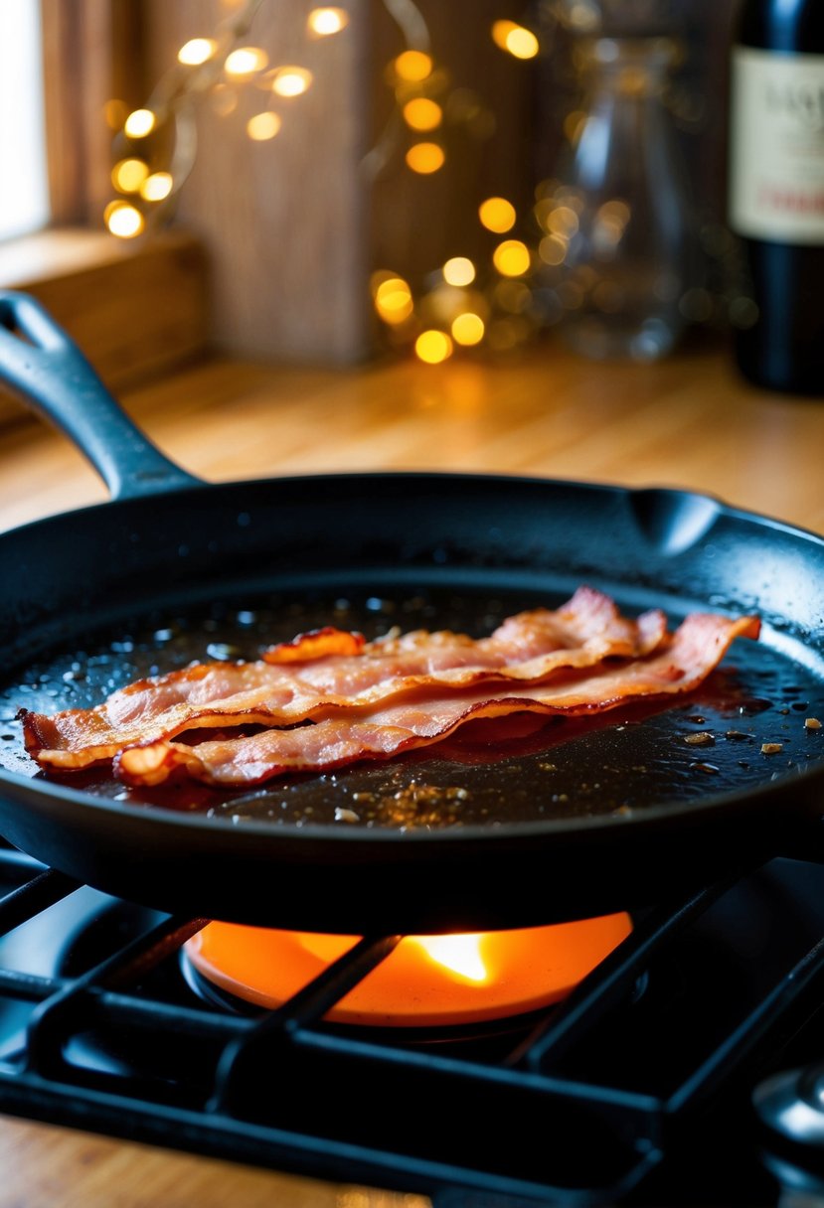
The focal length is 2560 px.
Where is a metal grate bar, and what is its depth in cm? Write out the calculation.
Location: (614, 979)
Opposite edges: (520, 1066), (740, 870)
Size in the image = √((740 - 520)² + (1066 - 870)²) = 295 px
Real size ≈ 8.0 cm
Depth = focal length · real size / size in the image = 2560 · 8.0 / 295 = 69.4 cm
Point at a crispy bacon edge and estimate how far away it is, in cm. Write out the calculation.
Location: (413, 734)
Opposite edges: (128, 783), (756, 633)
Size in the image = √((756 - 128)² + (783 - 633)²) = 646 px
Real size ≈ 20.2 cm
Depth = focal length · real size / size in the image = 2560 · 20.2 / 646 = 80.0 cm
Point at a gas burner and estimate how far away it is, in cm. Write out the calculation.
Location: (409, 972)
Opposite edges: (188, 975), (629, 932)
Size in the image = √((629 - 188)² + (975 - 932)²) = 443 px
Real size ≈ 13.2 cm
Depth = focal length · real size / size in the image = 2560 · 13.2 / 443 = 76.3 cm
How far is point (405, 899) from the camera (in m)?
0.677
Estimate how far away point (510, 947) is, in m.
0.771
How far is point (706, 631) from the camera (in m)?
0.873
